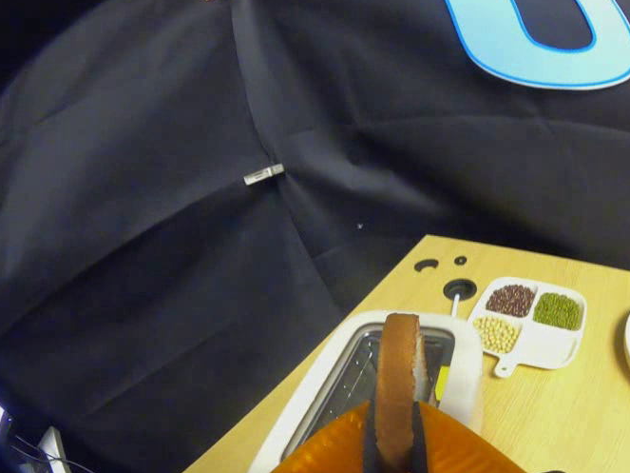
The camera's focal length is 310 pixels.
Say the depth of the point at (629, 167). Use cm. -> 27.7 cm, roughly.
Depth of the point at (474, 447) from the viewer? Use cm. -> 7.2 cm from the camera.
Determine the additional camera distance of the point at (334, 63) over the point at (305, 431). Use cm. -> It's 41.9 cm farther away.
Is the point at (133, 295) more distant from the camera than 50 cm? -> Yes.
